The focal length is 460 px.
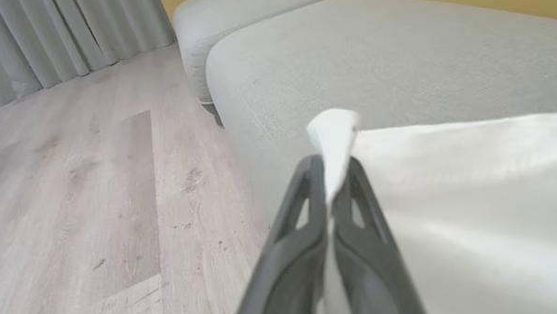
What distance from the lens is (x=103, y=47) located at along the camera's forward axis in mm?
3214

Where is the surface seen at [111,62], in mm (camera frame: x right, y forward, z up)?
(-1152, 3267, 657)

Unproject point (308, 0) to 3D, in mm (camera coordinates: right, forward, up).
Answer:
(101, 1502, 525)

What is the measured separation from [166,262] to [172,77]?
1563mm

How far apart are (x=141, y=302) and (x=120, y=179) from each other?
0.653 metres

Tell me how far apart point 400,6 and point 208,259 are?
0.721m

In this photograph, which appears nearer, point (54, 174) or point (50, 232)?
point (50, 232)

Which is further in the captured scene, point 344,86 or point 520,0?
point 520,0

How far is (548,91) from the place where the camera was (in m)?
0.495

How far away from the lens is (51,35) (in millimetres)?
3098

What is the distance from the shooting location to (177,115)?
1.937m

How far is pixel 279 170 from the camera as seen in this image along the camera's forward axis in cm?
61.8

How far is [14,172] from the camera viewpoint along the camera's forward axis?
1.926m

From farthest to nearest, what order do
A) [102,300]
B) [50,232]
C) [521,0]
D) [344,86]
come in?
[50,232] → [102,300] → [521,0] → [344,86]

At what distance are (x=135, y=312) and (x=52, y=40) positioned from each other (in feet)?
8.793

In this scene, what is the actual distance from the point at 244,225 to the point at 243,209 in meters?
0.074

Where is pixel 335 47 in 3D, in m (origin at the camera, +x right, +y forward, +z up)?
(0.110, 0.865, 0.213)

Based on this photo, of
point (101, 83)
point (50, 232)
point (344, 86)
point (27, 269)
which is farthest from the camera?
point (101, 83)

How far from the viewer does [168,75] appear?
2573 mm

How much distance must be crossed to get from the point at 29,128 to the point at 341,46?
209.4cm

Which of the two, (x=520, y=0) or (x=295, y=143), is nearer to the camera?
(x=295, y=143)

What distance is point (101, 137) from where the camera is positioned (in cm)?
198.7

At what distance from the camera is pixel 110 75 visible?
300.0 centimetres
